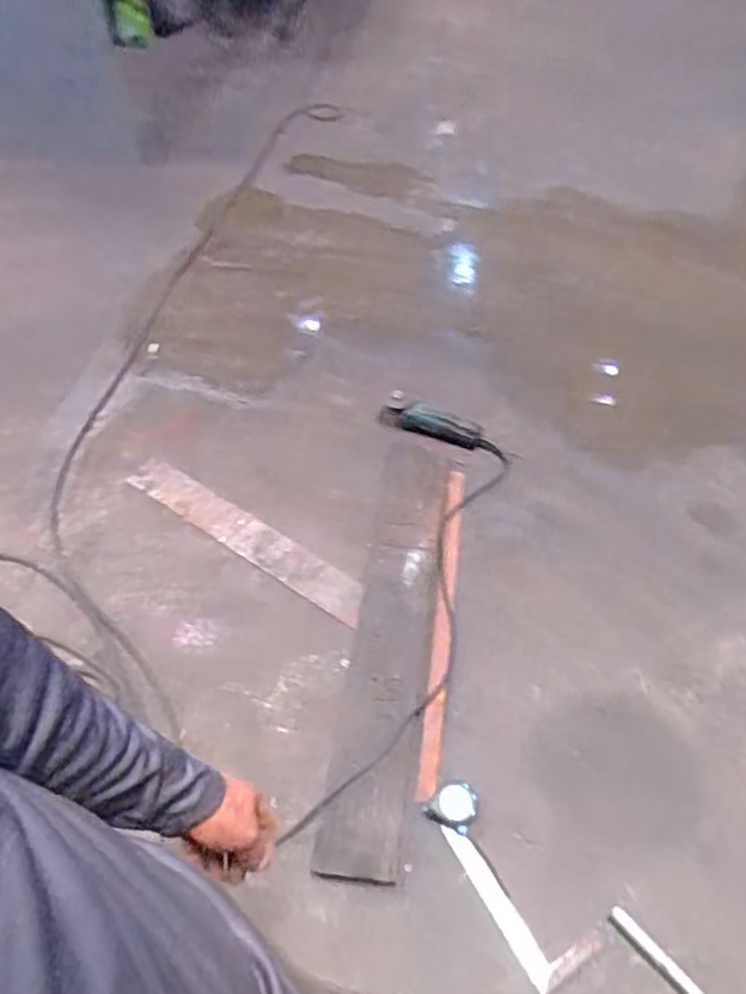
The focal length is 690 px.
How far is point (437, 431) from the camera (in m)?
1.81
